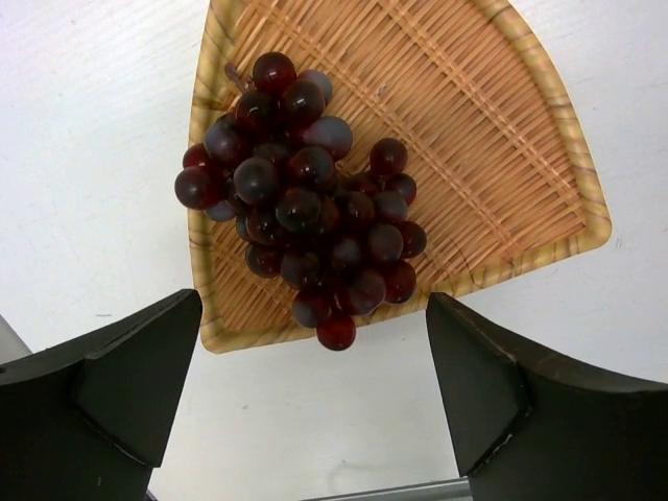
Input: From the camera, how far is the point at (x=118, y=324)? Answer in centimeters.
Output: About 11.0 centimeters.
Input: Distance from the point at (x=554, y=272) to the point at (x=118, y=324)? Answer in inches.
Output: approx 10.1 inches
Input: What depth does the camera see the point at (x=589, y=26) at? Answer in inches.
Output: About 8.0 inches.
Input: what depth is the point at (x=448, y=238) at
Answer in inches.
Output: The depth is 9.3 inches.
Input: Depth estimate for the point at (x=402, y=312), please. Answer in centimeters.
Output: About 24.1 centimeters.
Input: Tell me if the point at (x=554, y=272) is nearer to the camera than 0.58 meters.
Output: yes
